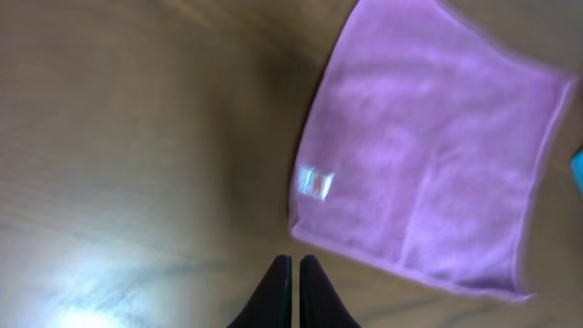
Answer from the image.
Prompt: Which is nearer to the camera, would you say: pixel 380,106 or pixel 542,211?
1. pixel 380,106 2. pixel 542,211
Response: 1

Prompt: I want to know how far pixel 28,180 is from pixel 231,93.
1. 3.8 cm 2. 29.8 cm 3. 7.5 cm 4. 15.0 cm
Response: 4

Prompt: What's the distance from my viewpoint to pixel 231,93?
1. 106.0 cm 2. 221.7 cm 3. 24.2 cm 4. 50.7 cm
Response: 3

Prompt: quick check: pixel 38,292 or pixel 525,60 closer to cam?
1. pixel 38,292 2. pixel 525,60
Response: 1

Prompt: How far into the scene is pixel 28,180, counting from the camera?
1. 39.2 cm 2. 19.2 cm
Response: 2

